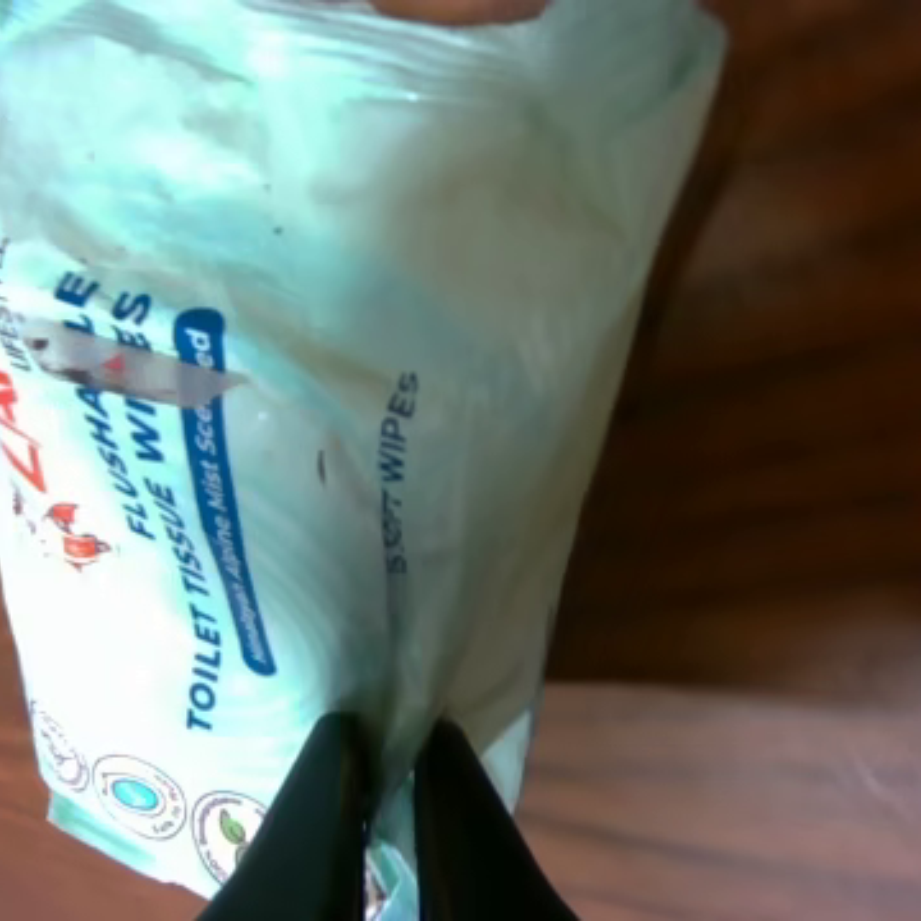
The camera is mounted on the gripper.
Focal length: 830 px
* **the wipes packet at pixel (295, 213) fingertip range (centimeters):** 6.2
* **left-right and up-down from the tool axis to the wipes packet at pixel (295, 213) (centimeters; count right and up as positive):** [-1.2, 5.9]
